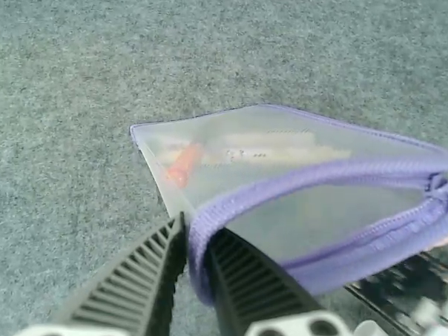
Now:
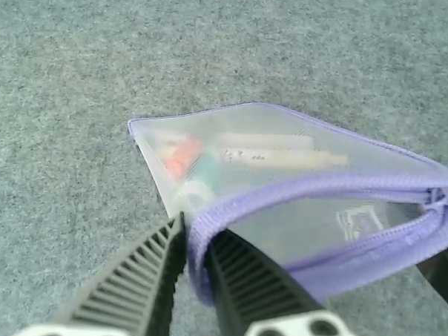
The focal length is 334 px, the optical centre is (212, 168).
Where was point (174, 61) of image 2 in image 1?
[176, 63]
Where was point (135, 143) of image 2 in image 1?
[137, 147]
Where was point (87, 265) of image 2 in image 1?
[88, 266]
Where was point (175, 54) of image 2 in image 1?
[177, 56]
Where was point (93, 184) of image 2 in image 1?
[94, 185]
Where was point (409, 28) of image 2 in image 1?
[409, 31]
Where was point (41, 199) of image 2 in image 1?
[43, 200]
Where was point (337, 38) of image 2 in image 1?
[337, 42]
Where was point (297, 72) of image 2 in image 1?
[298, 75]
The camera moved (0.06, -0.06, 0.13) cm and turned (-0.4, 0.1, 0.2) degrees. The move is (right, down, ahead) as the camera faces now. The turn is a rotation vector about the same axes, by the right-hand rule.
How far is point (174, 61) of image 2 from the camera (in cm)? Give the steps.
Match in image 1: (176, 63)
Lens distortion: small
With the camera's turn undone = (176, 63) rotated by (0.4, -0.1, -0.2) degrees = (175, 61)
Disparity in x = 175 − 174 = 1 px, too small to triangulate
Depth ≈ 32.8 cm
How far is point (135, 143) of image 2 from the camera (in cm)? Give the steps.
Match in image 1: (137, 147)
Lens distortion: small
With the camera's turn undone = (137, 147) rotated by (0.4, -0.1, -0.2) degrees = (136, 145)
Disparity in y = 145 − 143 = 2 px, too small to triangulate
Depth ≈ 30.2 cm
